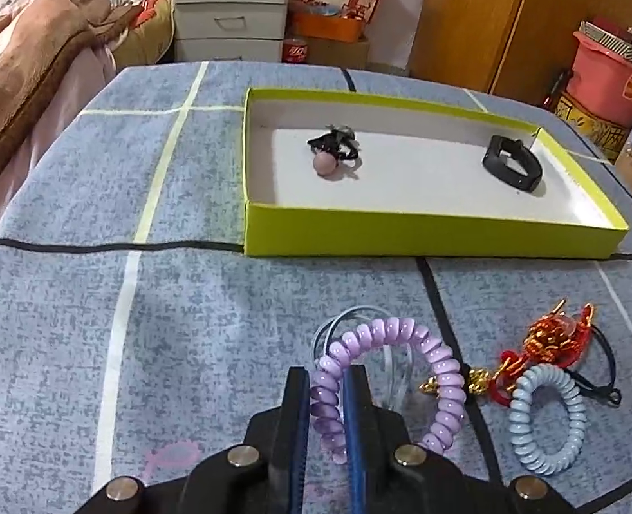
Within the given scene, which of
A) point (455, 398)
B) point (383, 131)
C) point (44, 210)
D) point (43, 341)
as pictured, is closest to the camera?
point (455, 398)

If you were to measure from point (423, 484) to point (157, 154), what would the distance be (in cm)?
26.2

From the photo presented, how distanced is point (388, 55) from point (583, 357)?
6.062ft

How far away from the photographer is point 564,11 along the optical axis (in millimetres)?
812

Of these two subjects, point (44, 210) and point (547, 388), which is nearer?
point (547, 388)

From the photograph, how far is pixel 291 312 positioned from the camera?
18.3 centimetres

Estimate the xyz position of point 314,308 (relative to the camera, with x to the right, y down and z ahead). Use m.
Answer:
(-0.001, 0.025, 0.187)

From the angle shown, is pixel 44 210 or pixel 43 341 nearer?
pixel 43 341

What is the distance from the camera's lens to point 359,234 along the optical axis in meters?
0.20

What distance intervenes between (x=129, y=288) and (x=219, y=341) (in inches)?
2.13

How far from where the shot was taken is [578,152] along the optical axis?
15.29 inches

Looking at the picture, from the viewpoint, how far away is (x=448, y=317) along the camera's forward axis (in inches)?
7.63

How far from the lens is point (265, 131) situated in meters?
0.30

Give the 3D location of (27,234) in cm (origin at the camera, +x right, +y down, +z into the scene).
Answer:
(-17.0, -1.6, 18.8)

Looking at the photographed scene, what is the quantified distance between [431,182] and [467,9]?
123.2cm

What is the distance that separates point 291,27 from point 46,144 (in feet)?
3.94

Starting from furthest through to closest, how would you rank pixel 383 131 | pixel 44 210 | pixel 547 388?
pixel 383 131
pixel 44 210
pixel 547 388

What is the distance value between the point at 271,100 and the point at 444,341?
0.22 m

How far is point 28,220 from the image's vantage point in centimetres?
19.7

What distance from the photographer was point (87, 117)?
0.29 meters

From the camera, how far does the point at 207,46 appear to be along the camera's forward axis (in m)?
1.21

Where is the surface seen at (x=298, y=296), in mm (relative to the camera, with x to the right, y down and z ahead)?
(-8, 19, 191)
